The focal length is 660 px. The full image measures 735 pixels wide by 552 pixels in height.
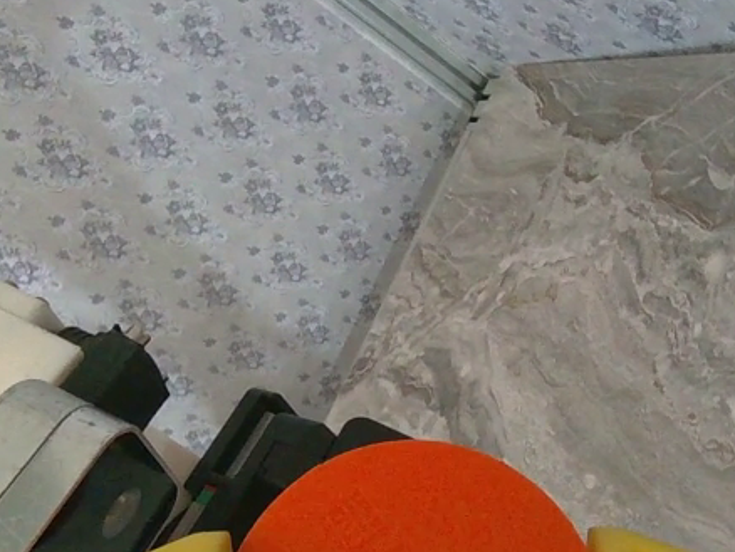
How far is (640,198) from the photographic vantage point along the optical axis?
20.31 inches

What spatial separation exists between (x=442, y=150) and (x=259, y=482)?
2.375ft

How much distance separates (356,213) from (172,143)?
8.95 inches

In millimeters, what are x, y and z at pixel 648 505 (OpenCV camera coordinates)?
(181, 148, 403)

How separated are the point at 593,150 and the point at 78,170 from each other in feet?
1.62

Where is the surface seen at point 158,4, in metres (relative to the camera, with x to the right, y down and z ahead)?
(-0.205, -0.267, 0.672)

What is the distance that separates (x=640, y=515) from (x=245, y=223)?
1.685 ft

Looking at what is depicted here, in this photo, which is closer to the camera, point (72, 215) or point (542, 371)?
point (542, 371)

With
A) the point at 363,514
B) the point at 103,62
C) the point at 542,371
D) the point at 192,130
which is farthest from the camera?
the point at 192,130

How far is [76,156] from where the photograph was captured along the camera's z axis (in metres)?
0.67

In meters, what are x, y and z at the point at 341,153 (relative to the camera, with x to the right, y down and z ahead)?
(-0.030, -0.143, 0.786)

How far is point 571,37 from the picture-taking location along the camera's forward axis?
62.2cm

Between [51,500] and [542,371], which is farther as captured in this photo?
[542,371]

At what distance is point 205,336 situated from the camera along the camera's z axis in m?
0.76

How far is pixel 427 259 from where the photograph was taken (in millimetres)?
727

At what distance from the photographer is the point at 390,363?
704mm

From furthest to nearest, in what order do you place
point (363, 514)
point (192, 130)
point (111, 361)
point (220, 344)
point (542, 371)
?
point (220, 344) → point (192, 130) → point (542, 371) → point (111, 361) → point (363, 514)

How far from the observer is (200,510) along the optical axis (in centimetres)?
16.1

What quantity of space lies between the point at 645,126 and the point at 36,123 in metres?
0.56

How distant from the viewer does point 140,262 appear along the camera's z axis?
710 millimetres

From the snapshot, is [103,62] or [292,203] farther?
[292,203]

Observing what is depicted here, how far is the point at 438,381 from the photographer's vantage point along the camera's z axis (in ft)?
2.05

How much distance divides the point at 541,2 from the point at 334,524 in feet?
1.96
